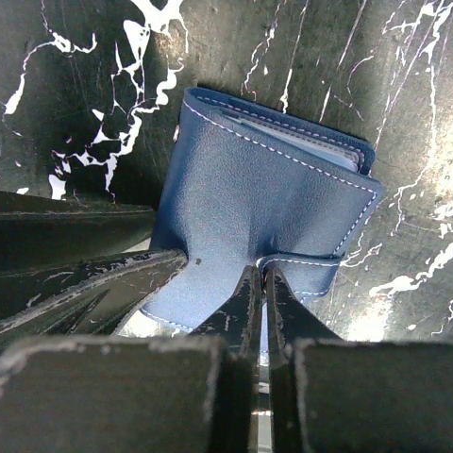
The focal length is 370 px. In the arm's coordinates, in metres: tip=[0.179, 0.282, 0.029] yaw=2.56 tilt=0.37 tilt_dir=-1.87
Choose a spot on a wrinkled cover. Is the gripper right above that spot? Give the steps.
Wrinkled cover: pixel (248, 198)
Spot straight below the gripper: (271, 248)
Error right in the picture ≈ -0.006 m
Error up in the picture ≈ 0.034 m
Picture right, in the arm's axes = (cos(yaw), sin(yaw)) = (cos(2.56), sin(2.56)) = (-0.836, 0.549)
Picture up, in the arm's axes = (-sin(yaw), cos(yaw)) = (-0.549, -0.836)
Move = error right × picture right + error up × picture up = -0.006 × (-0.836, 0.549) + 0.034 × (-0.549, -0.836) = (-0.014, -0.032) m
Goal = tip + move = (0.179, 0.282) + (-0.014, -0.032) = (0.165, 0.250) m
Length of the move = √((-0.014)² + (-0.032)²) = 0.035 m
Lined up (within 0.02 m)? 0.035 ≥ 0.02, so no
